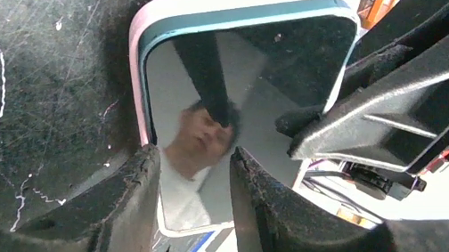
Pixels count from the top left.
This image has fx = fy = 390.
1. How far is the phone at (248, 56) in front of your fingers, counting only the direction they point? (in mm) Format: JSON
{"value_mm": 10}
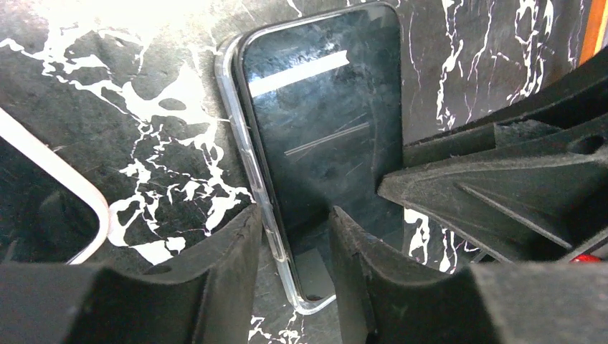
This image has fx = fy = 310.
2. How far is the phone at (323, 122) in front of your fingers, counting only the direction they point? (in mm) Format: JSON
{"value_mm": 22}
